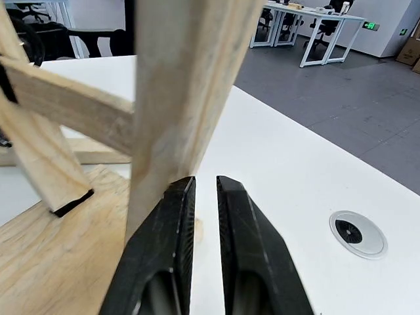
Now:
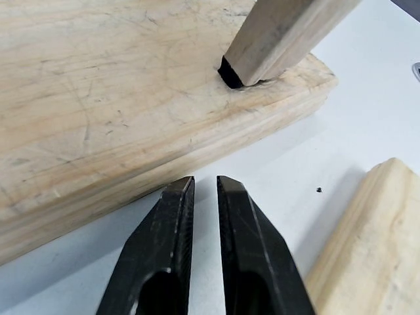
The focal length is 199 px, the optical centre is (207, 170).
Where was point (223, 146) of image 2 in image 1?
out of view
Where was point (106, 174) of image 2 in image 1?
out of view
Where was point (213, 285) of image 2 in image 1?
out of view
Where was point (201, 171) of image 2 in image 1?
out of view
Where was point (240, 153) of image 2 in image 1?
out of view
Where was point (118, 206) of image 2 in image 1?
out of view
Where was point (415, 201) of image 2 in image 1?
out of view
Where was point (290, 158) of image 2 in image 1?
out of view
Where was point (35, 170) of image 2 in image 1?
out of view
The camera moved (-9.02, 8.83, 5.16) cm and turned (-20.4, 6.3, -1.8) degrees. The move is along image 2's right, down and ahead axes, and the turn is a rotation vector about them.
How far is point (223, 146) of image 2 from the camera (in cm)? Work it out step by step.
Same point in image 1: out of view, so can't triangulate
Depth ≈ 10.3 cm
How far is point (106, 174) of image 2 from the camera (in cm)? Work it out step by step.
Same point in image 1: out of view, so can't triangulate
Depth ≈ 7.3 cm
